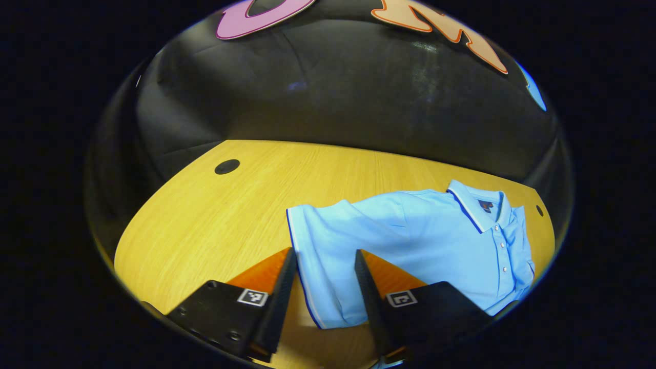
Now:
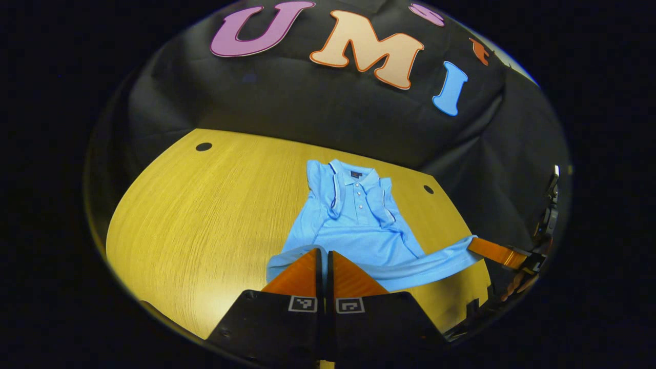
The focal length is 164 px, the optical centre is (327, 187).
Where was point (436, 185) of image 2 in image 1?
[541, 202]
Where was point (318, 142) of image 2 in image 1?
[417, 149]
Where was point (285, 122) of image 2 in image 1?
[361, 117]
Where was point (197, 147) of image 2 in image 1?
[217, 168]
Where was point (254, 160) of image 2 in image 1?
[314, 189]
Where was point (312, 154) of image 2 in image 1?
[417, 170]
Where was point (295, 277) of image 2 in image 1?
on the gripper
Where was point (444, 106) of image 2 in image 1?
out of view
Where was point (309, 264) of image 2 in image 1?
on the gripper
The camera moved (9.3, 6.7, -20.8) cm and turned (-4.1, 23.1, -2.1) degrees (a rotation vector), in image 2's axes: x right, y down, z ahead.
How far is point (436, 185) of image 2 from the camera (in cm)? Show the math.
Match in image 1: (541, 202)
Lens distortion: too large to triangulate
Estimated depth ≈ 60.3 cm
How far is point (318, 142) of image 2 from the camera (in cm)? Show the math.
Match in image 1: (417, 149)
Lens distortion: too large to triangulate
Estimated depth ≈ 54.6 cm
